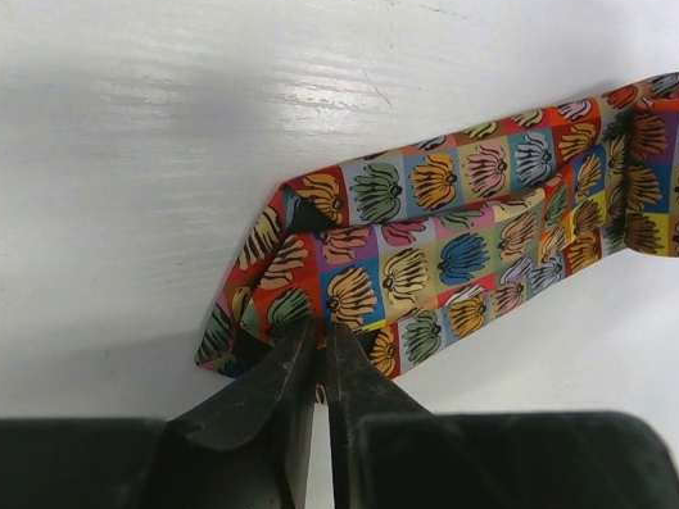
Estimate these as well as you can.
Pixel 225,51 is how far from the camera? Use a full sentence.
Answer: In camera coordinates, pixel 225,51 has a depth of 12.6 centimetres.
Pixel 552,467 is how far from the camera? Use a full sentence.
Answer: In camera coordinates, pixel 552,467 has a depth of 3.1 centimetres.
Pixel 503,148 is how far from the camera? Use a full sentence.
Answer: In camera coordinates, pixel 503,148 has a depth of 17.2 centimetres.
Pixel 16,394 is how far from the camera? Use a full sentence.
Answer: In camera coordinates, pixel 16,394 has a depth of 11.4 centimetres.
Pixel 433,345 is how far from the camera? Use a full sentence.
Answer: In camera coordinates, pixel 433,345 has a depth of 16.8 centimetres.
